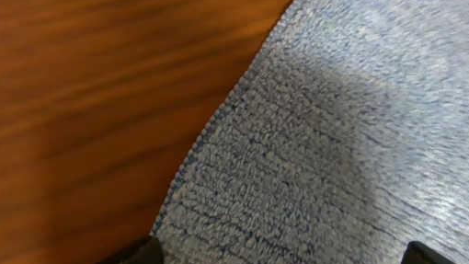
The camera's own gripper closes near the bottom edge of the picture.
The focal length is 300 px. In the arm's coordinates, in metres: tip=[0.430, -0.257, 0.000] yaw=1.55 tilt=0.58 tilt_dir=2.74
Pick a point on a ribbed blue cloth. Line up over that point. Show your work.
Ribbed blue cloth: pixel (383, 140)
Going straight down, the gripper lands at: (269, 246)
Offset right in the picture ≈ 0.046 m
Offset up in the picture ≈ 0.039 m
Picture right, in the arm's axes = (cos(yaw), sin(yaw)) = (cos(1.55), sin(1.55)) = (0.021, 1.000)
Picture up, in the arm's axes = (-sin(yaw), cos(yaw)) = (-1.000, 0.021)
Move = offset right × picture right + offset up × picture up = 0.046 × (0.021, 1.000) + 0.039 × (-1.000, 0.021) = (-0.038, 0.047) m
Goal = tip + move = (0.430, -0.257) + (-0.038, 0.047) = (0.392, -0.210) m
Length of the move = √((-0.038)² + 0.047²) = 0.060 m
Lined up already (within 0.02 m)? 0.060 ≥ 0.02, so no
